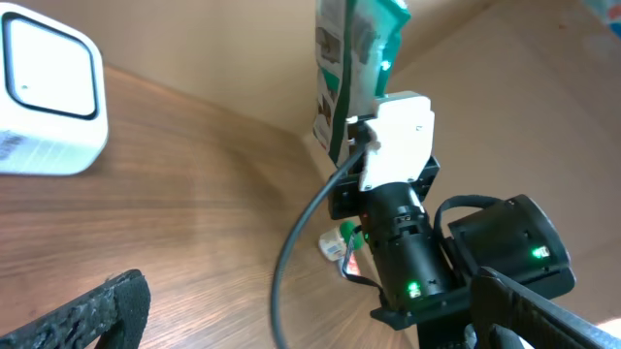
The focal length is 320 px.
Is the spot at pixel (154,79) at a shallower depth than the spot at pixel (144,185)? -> no
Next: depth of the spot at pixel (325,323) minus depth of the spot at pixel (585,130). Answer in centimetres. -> -17.1 centimetres
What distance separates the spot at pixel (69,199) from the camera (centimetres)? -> 30.2 centimetres
